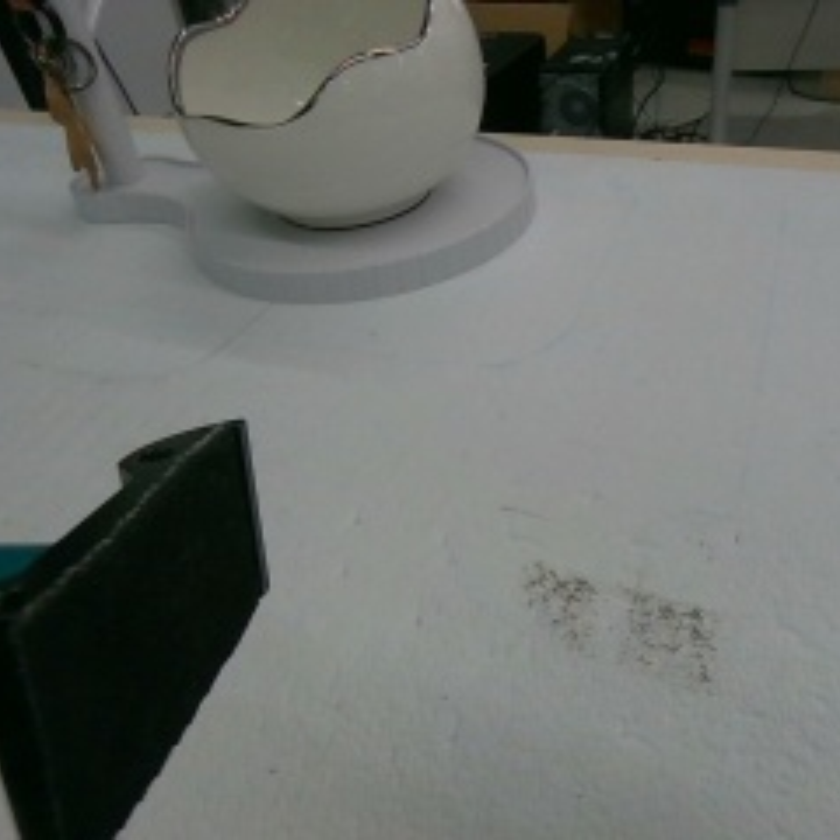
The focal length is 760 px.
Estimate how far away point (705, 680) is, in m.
0.18
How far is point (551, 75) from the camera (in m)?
1.67
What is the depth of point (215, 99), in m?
0.34
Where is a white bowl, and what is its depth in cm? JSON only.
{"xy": [327, 89], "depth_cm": 27.9}
